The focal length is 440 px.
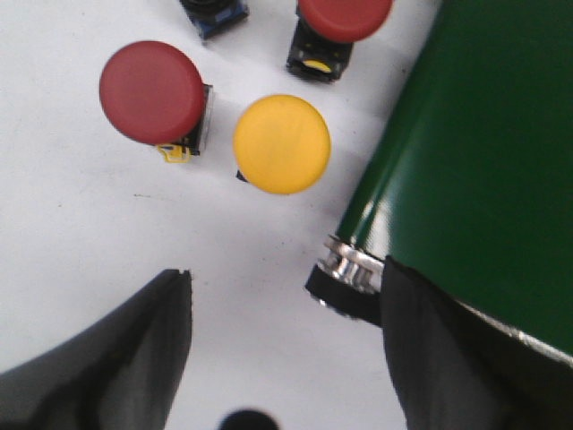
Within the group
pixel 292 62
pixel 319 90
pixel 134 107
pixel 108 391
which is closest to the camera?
pixel 108 391

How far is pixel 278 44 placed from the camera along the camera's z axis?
242mm

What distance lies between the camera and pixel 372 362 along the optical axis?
0.251 metres

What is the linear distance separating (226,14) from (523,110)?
0.139 metres

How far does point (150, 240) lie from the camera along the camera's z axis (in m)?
0.239

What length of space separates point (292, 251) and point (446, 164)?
0.100 meters

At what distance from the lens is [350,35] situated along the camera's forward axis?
173mm

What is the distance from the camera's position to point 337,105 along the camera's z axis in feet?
0.805

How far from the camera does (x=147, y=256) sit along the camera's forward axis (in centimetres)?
23.9

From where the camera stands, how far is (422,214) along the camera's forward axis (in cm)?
17.9

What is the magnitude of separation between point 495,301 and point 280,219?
0.370ft

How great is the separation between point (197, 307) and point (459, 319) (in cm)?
17.8

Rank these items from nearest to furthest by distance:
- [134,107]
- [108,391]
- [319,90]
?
[108,391], [134,107], [319,90]

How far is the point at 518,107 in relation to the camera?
7.14 inches

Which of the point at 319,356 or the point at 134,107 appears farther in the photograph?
the point at 319,356

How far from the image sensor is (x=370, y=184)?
7.13 inches

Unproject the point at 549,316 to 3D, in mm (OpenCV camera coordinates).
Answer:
(109, 51, 185)

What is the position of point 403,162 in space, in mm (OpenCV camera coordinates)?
(47, -13, 178)

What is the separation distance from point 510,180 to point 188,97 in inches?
5.26

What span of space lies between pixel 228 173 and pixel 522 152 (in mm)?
142

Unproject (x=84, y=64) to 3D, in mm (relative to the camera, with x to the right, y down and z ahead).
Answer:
(-107, -69, 234)

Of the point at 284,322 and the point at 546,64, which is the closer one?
the point at 546,64
